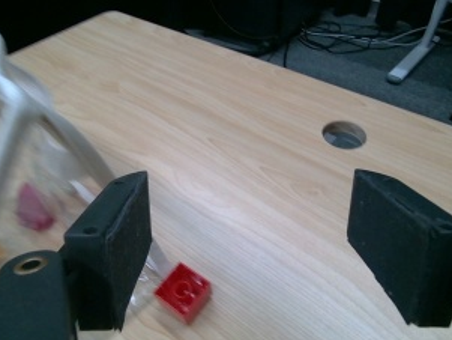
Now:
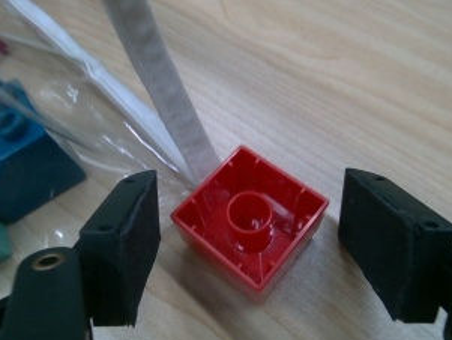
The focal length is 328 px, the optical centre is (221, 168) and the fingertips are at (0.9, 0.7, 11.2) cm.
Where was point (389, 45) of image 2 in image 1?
[255, 198]
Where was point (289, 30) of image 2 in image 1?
[209, 191]
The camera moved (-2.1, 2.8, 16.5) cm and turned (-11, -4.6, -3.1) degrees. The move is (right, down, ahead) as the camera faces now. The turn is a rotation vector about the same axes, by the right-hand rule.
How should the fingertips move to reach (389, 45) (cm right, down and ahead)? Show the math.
In image 1: (255, 198)
Lens distortion: small
Without the rotation = (255, 198) rotated by (11, 4.6, 3.1) degrees = (282, 137)
Disparity in x = 282 - 389 = -107 px
Pixels from centre = 282 - 221 = 61 px
Depth = (focal length * move right - pixels from centre * move ahead) / disparity = (328 * (-2.1) - 61 * 16.5) / (-107) = (-688.8 - 1006.5) / (-107) = -1695.3 / (-107) = 15.8 cm
Right of the camera = (x - centre x) * depth / focal length = (389 - 221) * 15.8 / 328 = 8.1 cm
Down from the camera = (y - centre y) * depth / focal length = (45 - 168) * 15.8 / 328 = -5.9 cm
Offset = (right, down, depth) - fingertips = (8.1, -5.9, 15.8) - (0.9, 0.7, 11.2) = (7.2, -6.6, 4.6) cm
Would the fingertips close on that exact spot? no
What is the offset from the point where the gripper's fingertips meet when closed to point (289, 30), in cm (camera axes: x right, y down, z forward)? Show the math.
In image 1: (209, 191)
Lens distortion: small
Without the rotation = (209, 191) rotated by (11, 4.6, 3.1) degrees = (236, 128)
Disparity in y = 128 - 30 = 98 px
Pixels from centre = 128 - 168 = -40 px
Depth = (focal length * move down - pixels from centre * move ahead) / disparity = (328 * 2.8 - (-40) * 16.5) / 98 = (918.4 - (-660)) / 98 = 1578.4 / 98 = 16.1 cm
Right of the camera = (x - centre x) * depth / focal length = (289 - 221) * 16.1 / 328 = 3.3 cm
Down from the camera = (y - centre y) * depth / focal length = (30 - 168) * 16.1 / 328 = -6.8 cm
Offset = (right, down, depth) - fingertips = (3.3, -6.8, 16.1) - (0.9, 0.7, 11.2) = (2.4, -7.5, 4.9) cm
Would the fingertips close on that exact spot? no
